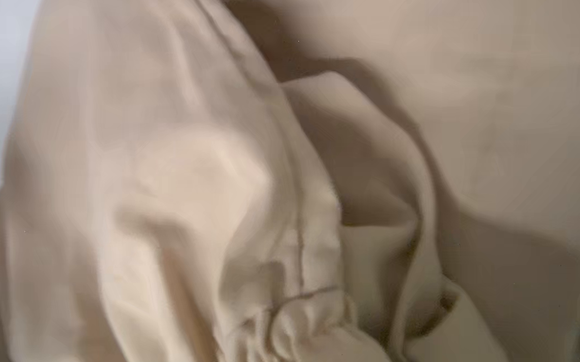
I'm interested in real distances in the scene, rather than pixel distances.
Based on this photo, what's the distance between the spot at (114, 164) and the spot at (345, 71)? Reply in plain English.
=> A string stretched from the spot at (114, 164) to the spot at (345, 71) would measure 8.9 centimetres.
For this image, determine the depth of the spot at (97, 288). Reply in plain English.
=> The spot at (97, 288) appears at a camera distance of 13.9 centimetres.
Which is at less depth: the spot at (182, 58) or the spot at (565, 211)? Reply in plain English.
=> Comparing the spot at (182, 58) with the spot at (565, 211), the nearer to the camera is the spot at (565, 211).
I want to know how far the spot at (415, 135) is from the camera. Reply in plain English.
=> From where the picture was taken, the spot at (415, 135) is about 11.5 centimetres away.
Give me the depth of the spot at (114, 164). Reply in plain English.
=> In this image, the depth of the spot at (114, 164) is roughly 13.5 centimetres.
So how far away from us is the spot at (345, 71) in this picture? Reply in plain English.
=> The distance between the lens and the spot at (345, 71) is 12.8 centimetres.
Camera distance of the spot at (219, 350)? Reply in plain English.
=> The depth of the spot at (219, 350) is 10.6 centimetres.
How far is the spot at (182, 58) away from the spot at (565, 211)? Reply in plain English.
=> The actual distance between the spot at (182, 58) and the spot at (565, 211) is close to 11.4 centimetres.
